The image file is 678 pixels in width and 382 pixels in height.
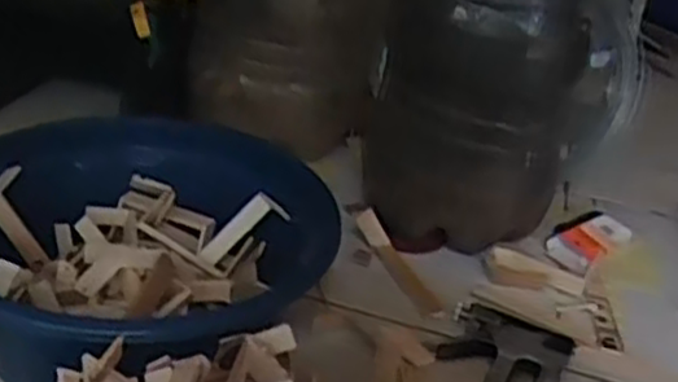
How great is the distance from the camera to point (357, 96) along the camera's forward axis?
3.550 ft

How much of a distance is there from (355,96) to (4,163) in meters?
0.446

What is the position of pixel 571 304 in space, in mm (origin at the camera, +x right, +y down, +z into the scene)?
(244, 120, 950)

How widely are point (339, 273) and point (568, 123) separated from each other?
0.480 meters

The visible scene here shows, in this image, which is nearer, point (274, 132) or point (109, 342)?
point (109, 342)

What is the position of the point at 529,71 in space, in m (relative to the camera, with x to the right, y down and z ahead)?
(0.186, -0.117, 0.871)

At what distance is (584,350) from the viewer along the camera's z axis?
0.884m

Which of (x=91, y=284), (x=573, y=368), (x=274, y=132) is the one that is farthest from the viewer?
(x=274, y=132)

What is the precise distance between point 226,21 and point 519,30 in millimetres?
337

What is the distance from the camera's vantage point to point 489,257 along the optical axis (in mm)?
982

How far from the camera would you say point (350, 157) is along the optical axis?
1.127m

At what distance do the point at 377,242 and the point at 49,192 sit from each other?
0.351m

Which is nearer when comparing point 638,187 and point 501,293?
point 501,293

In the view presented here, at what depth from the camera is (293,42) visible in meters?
1.023

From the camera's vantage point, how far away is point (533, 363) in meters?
0.831

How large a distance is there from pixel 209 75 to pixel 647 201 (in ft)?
1.944

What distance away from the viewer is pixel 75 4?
0.997 m

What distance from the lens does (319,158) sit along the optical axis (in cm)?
110.1

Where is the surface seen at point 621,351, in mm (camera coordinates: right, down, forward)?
(278, 158, 892)

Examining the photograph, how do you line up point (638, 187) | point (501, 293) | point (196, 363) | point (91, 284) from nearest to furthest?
point (196, 363) → point (91, 284) → point (501, 293) → point (638, 187)

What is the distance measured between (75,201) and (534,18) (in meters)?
0.473

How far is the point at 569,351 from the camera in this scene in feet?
2.829

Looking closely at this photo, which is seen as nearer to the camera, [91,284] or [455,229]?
[91,284]
